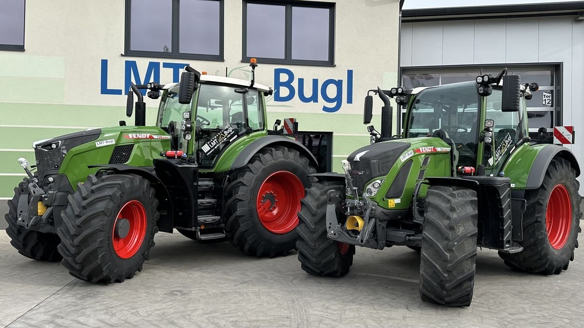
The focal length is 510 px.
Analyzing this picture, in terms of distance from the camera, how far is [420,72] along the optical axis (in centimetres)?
1286

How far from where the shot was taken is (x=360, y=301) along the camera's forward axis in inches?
196

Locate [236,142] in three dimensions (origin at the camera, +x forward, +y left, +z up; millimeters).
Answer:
(7270, 791, 311)

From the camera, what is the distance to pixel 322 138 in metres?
11.6

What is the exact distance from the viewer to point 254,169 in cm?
687

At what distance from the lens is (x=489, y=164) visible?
5855mm

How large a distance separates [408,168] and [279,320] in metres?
2.09

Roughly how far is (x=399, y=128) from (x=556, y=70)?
4.08 m

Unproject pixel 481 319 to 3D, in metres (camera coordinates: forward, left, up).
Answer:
(4.43, -1.63, -1.35)

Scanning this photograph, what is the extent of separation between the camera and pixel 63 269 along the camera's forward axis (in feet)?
20.6

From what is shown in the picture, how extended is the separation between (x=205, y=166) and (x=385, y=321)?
3.55 m

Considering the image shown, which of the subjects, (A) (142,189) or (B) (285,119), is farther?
(B) (285,119)

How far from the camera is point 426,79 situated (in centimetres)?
1287

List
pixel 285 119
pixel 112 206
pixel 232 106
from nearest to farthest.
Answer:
pixel 112 206 < pixel 232 106 < pixel 285 119

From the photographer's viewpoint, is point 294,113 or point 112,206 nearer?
point 112,206

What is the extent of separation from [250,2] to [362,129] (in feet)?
12.3

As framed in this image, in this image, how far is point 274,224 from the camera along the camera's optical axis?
7426 millimetres

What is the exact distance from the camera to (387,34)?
37.4 ft

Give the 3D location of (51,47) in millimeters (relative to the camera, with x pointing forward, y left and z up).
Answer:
(10305, 4843, 2351)

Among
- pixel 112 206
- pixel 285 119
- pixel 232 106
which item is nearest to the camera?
pixel 112 206

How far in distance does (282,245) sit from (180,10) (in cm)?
634

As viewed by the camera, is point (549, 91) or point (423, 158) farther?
point (549, 91)

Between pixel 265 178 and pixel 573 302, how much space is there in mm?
3880
